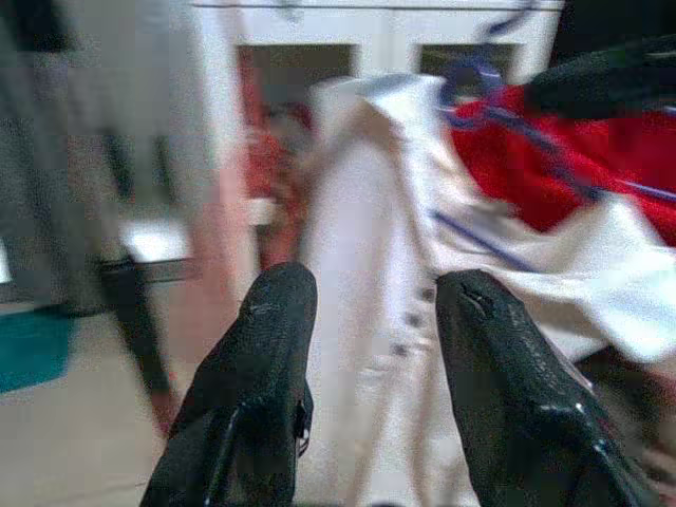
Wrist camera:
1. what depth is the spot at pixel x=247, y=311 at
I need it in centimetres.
about 7.6 cm
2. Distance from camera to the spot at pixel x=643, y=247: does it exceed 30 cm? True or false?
false
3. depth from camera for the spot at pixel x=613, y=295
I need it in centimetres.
about 19.3 cm
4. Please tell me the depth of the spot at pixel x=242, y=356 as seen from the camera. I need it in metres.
about 0.066 m
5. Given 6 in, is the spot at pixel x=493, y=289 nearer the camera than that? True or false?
true
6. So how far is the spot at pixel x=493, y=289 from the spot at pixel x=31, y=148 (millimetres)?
about 1129 mm
